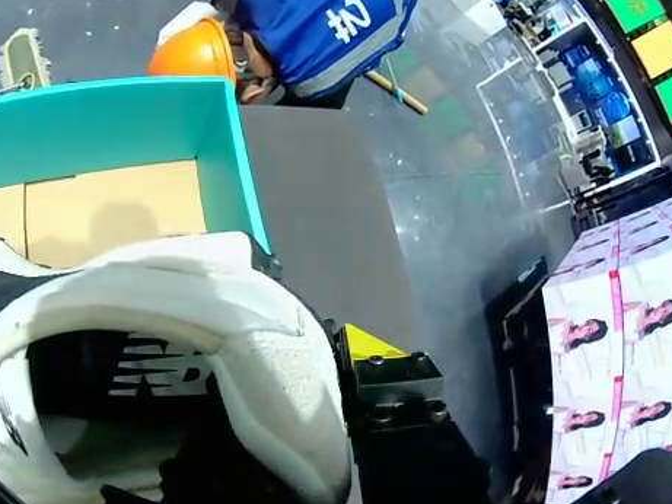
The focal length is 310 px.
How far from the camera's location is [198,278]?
0.222 feet

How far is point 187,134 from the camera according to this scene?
0.842 feet

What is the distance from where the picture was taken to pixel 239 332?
0.209 feet

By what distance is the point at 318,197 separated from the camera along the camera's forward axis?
40.9cm

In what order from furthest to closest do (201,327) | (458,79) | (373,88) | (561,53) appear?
1. (561,53)
2. (458,79)
3. (373,88)
4. (201,327)

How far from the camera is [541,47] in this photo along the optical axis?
4.377 meters

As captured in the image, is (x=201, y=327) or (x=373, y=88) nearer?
(x=201, y=327)

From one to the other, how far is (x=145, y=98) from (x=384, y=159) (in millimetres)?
1603

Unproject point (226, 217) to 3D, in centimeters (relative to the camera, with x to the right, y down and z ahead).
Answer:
(-9.0, -2.7, 24.2)

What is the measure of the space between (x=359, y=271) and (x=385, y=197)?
0.135 meters

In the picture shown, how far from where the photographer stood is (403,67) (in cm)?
205.3

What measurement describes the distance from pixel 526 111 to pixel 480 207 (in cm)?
314.6

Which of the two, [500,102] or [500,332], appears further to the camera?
[500,102]

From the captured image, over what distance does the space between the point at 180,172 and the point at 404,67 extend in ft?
7.676

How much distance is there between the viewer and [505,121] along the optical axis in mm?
3081

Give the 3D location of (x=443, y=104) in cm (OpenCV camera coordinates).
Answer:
(92.7, -121.7, 227.3)

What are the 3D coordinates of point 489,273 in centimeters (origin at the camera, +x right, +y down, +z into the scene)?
(112.1, 17.7, 207.3)

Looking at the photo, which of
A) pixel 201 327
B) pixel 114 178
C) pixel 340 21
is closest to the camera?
pixel 201 327

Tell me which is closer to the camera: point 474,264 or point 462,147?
point 474,264

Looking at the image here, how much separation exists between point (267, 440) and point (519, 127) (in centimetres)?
448.8

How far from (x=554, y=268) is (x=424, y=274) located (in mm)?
2492

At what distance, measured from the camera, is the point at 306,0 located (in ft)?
1.446

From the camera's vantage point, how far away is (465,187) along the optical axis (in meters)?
2.127
